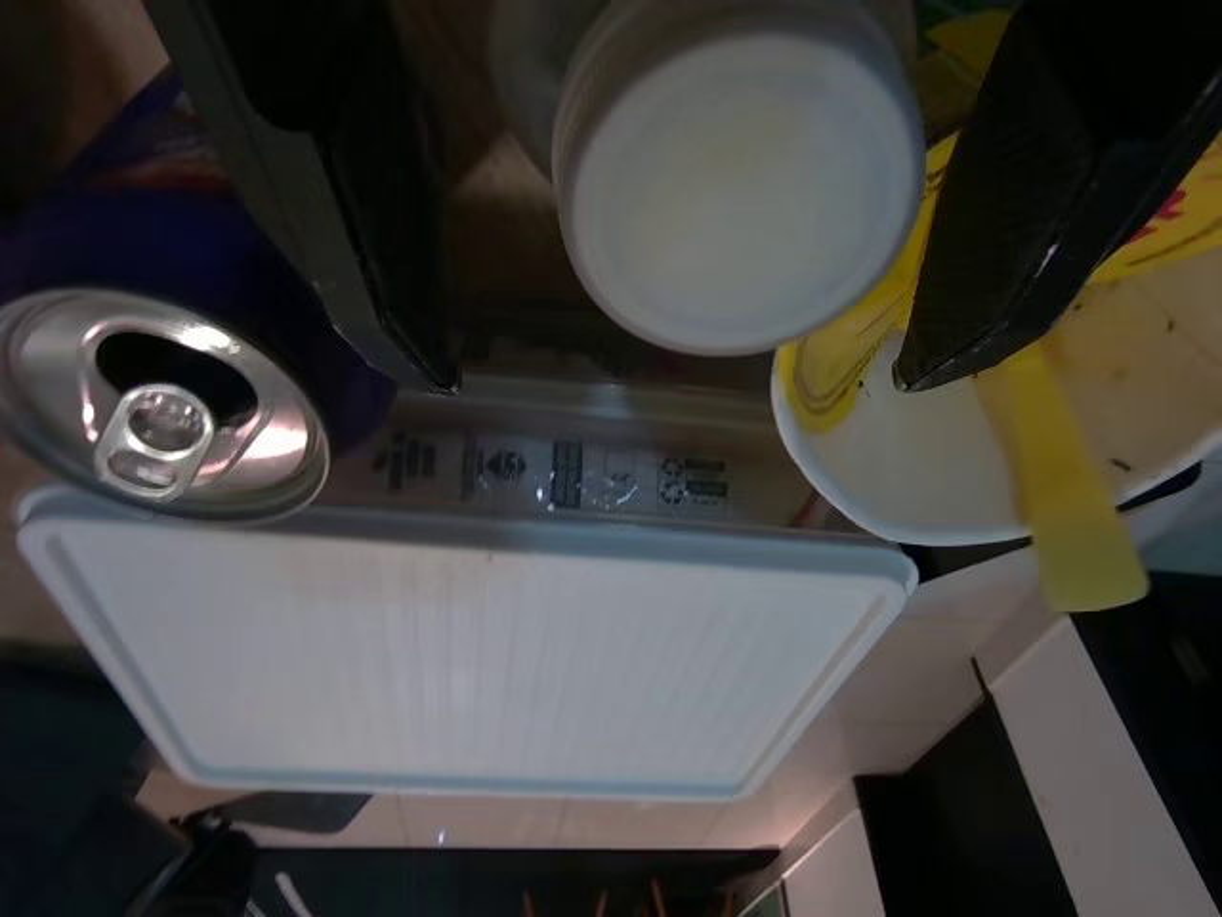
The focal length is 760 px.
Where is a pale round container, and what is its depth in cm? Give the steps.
Location: (739, 148)
Edges: (554, 177), (923, 177)
Size in pixels = 923 - 554 = 369 px
True size: about 3.6 cm
Distance from the camera = focal length * true size / size in pixels = 760 * 3.6 / 369 = 7.4 cm
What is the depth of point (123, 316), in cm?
11.1
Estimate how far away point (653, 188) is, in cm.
7.3
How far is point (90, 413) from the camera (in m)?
0.127
